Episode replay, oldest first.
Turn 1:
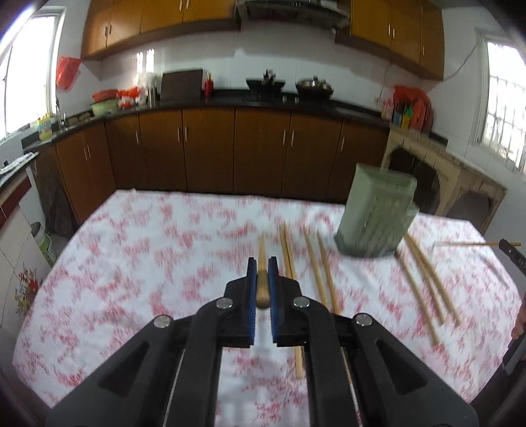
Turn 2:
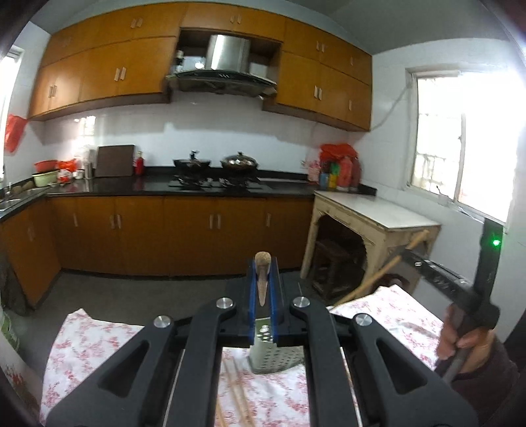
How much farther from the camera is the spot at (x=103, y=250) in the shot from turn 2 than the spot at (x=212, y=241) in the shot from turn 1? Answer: 35.1 in
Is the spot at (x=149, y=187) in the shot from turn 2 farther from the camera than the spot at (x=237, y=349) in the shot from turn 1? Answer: yes
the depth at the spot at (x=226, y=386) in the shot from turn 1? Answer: about 6.0 in
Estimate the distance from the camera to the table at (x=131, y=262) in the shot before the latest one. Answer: about 10.5 in
